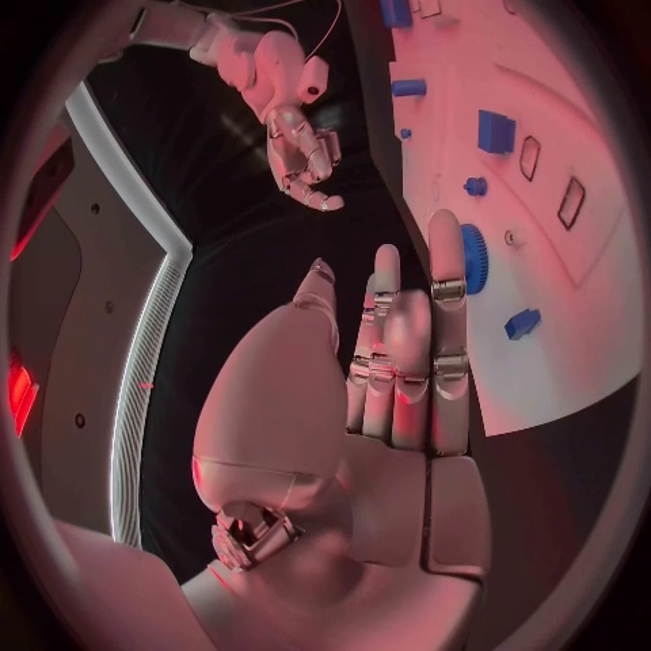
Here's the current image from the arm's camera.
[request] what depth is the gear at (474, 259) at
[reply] About 0.14m.
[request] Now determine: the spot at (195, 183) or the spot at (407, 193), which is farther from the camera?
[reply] The spot at (195, 183).
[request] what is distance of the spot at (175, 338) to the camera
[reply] About 1.00m.
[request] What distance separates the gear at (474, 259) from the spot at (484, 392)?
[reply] About 0.13m.
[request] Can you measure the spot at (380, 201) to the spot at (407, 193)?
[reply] About 0.61m.
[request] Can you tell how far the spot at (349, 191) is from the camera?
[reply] About 0.93m.
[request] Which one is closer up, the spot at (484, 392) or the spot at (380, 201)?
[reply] The spot at (484, 392).
